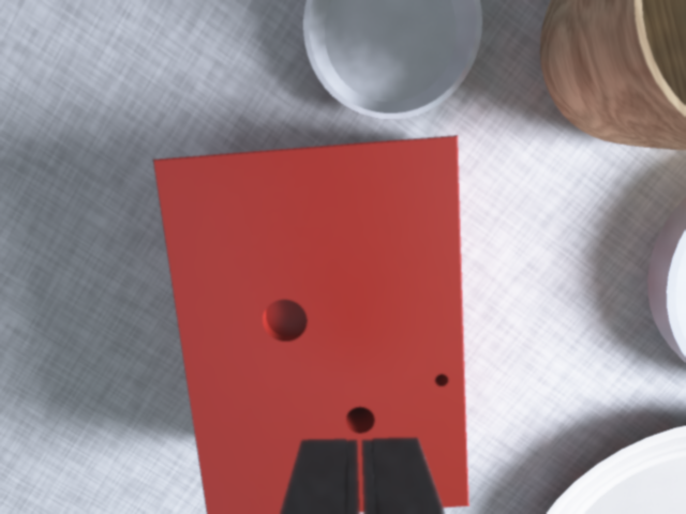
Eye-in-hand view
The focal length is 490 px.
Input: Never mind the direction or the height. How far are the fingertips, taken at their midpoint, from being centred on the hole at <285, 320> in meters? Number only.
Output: 0.029
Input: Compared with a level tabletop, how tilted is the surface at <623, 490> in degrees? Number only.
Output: 0
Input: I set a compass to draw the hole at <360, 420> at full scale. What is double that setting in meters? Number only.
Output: 0.009
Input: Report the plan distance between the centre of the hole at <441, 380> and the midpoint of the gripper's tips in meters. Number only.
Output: 0.026
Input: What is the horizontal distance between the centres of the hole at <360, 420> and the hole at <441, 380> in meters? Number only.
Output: 0.028
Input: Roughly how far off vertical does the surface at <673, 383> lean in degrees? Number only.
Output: 90
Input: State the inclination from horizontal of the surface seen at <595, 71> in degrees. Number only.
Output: 88
